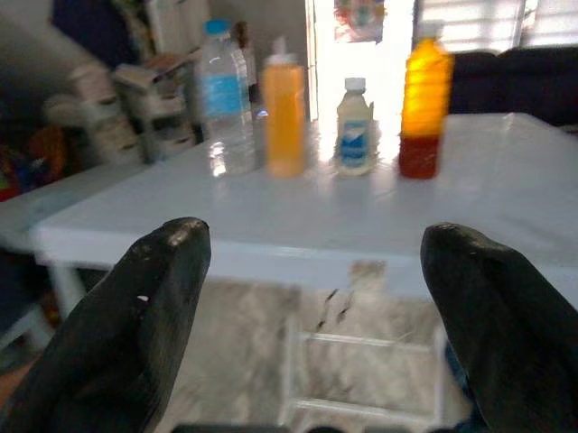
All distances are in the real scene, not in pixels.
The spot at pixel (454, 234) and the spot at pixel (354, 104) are 420 millimeters apart.
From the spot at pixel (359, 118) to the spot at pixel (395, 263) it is 242 millimeters.
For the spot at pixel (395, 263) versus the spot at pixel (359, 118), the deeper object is the spot at pixel (359, 118).
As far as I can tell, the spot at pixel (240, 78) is 508 millimeters from the camera.
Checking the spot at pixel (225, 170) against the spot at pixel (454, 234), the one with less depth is the spot at pixel (454, 234).
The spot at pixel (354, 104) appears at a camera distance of 475 millimeters.
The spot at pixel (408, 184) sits 479 millimeters from the camera.
